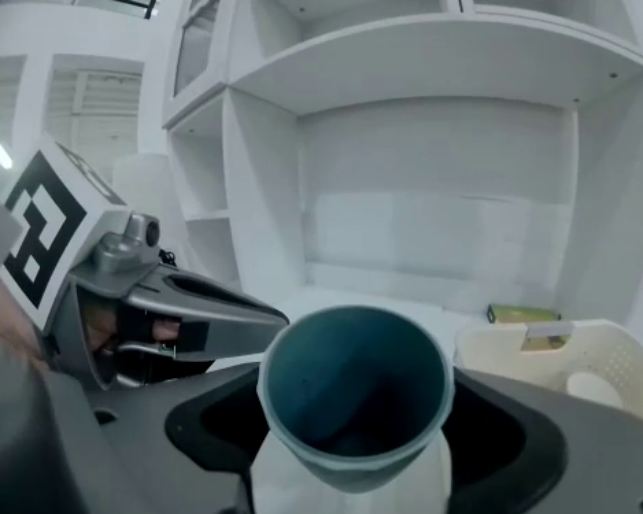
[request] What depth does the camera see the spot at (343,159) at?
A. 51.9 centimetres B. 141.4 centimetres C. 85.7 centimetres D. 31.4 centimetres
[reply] A.
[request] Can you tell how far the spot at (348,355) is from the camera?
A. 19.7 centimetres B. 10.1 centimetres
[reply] B.
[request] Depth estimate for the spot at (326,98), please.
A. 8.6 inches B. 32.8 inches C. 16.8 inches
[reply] C.
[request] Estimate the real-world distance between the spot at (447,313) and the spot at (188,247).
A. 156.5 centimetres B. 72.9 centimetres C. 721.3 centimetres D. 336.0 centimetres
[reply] B.
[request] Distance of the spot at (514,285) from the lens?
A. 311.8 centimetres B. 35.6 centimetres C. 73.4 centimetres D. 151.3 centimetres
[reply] B.
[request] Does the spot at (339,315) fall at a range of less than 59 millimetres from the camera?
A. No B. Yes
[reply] A.
